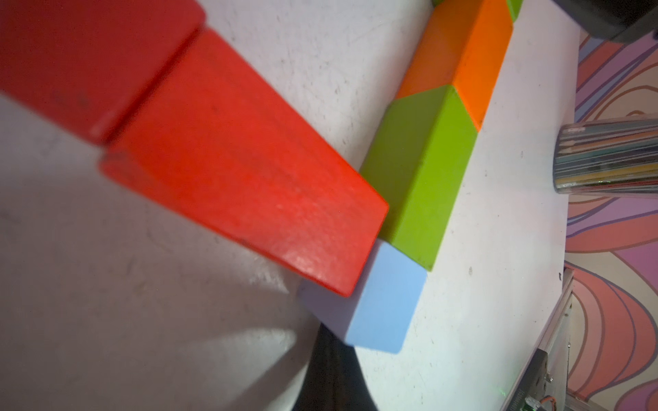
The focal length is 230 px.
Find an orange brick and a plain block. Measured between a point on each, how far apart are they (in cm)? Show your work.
Orange brick: pixel (462, 47), depth: about 8.9 cm
Plain block: pixel (368, 319), depth: about 6.9 cm
Offset in the image plane: about 9.7 cm
Depth offset = 8.9 - 6.9 = 2.0 cm
Total distance = sqrt(offset in the image plane^2 + depth offset^2) = sqrt(9.7^2 + 2.0^2) = 9.9 cm
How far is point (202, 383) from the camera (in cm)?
6.9
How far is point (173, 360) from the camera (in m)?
0.064
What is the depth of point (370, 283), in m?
0.068
